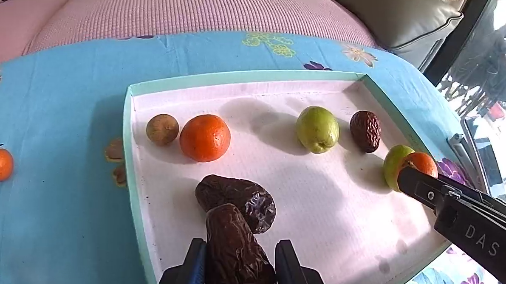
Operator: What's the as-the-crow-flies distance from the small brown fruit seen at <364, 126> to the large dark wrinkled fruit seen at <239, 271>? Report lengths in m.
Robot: around 0.204 metres
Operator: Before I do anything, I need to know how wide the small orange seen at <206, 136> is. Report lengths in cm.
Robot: around 3.8 centimetres
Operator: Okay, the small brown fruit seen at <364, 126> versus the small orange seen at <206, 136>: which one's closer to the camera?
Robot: the small orange
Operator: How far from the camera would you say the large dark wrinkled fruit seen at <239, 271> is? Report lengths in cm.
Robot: around 10.3 centimetres
